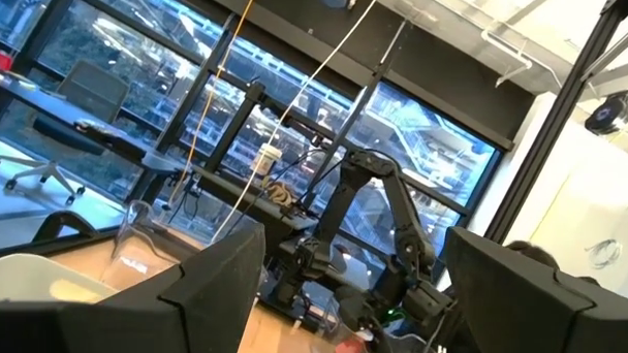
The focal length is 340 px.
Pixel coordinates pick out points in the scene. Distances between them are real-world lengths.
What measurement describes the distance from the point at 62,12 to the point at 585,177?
200.77 inches

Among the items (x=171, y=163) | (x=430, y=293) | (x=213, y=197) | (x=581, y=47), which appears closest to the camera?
(x=430, y=293)

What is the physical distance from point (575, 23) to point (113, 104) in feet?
12.97

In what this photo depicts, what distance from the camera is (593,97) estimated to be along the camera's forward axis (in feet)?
8.98

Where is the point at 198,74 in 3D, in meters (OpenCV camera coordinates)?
(-1.158, -1.024, 3.400)

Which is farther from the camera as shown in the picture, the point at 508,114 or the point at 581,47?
the point at 508,114

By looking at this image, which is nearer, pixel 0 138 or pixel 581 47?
pixel 581 47

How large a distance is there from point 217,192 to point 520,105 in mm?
3309

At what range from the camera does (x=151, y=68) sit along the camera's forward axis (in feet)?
11.20

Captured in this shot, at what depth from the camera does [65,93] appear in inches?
119.43

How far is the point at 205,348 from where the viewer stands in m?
0.07

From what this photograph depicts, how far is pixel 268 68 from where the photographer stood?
340.3 cm

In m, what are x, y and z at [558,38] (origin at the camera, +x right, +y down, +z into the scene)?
(1.984, -1.120, 2.652)

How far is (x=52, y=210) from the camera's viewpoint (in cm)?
263.9

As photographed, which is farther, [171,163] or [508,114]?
[508,114]

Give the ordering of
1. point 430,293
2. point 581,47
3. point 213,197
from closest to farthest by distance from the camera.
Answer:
point 430,293 → point 213,197 → point 581,47

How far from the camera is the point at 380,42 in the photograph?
10.935ft

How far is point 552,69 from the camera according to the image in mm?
2874

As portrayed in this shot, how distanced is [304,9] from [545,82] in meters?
2.40

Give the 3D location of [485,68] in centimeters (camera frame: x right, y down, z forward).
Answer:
(173.8, -108.9, 332.6)

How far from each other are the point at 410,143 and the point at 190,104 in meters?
2.29

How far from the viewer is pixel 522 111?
3.32 meters

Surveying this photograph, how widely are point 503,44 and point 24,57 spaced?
455.3 cm
